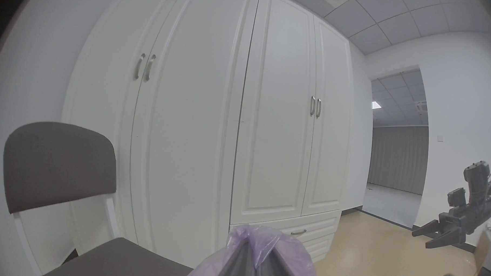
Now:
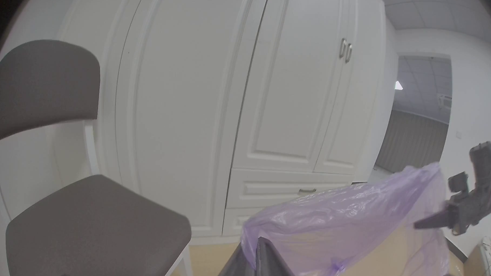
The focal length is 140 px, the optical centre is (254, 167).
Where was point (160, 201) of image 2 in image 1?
[171, 255]
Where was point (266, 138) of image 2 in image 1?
[255, 197]
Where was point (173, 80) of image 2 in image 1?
[176, 161]
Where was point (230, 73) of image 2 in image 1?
[221, 151]
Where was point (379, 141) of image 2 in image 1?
[366, 165]
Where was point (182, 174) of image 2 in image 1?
[189, 233]
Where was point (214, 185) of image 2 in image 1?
[216, 240]
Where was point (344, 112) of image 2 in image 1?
[321, 160]
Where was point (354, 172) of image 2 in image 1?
[341, 206]
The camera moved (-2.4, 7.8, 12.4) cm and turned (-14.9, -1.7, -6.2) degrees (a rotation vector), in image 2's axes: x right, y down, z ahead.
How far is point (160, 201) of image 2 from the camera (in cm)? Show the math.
In image 1: (171, 255)
Lens distortion: too large to triangulate
Depth by eye ≈ 45.9 cm
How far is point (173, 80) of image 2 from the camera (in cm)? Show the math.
In image 1: (176, 161)
Lens distortion: too large to triangulate
Depth by eye ≈ 32.7 cm
